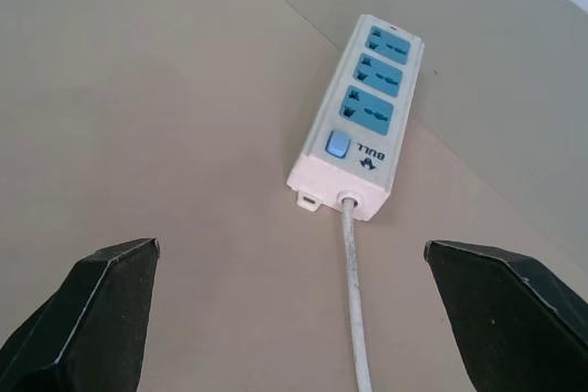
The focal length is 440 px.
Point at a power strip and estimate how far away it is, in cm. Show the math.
Location: (347, 159)
Endpoints: (321, 104), (402, 140)
Span in the image = sqrt((402 - 321)^2 + (140 - 104)^2) = 89 px
Real span ≈ 5.6 cm
Depth = focal length * real span / span in the image = 440 * 5.6 / 89 = 27.7 cm
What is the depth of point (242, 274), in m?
0.25
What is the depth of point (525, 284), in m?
0.07
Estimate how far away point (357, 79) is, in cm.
30.0
